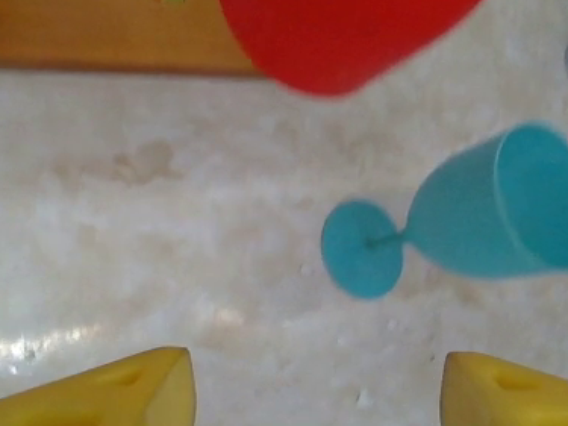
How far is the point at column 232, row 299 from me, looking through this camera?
38.7 centimetres
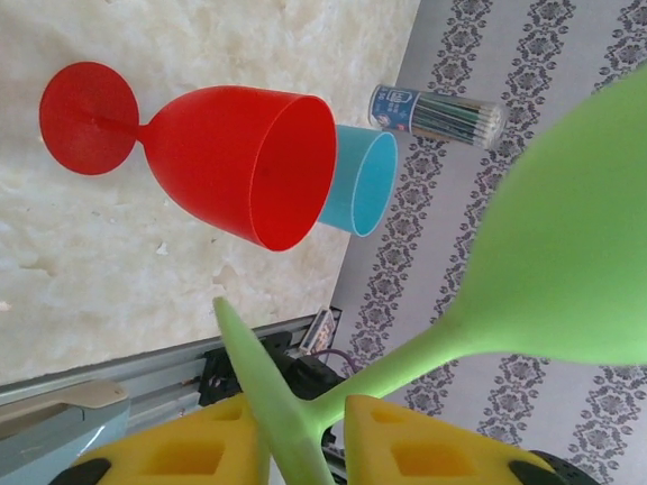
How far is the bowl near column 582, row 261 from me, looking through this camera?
10.4 centimetres
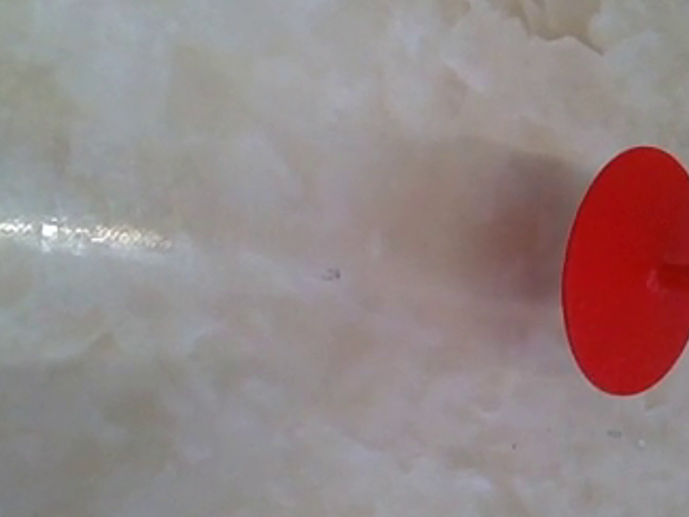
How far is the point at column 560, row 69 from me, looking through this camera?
28.6 centimetres
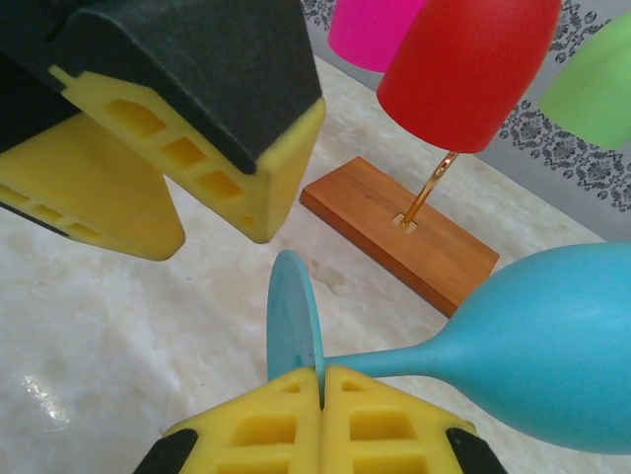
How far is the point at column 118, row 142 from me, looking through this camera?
13.2 centimetres
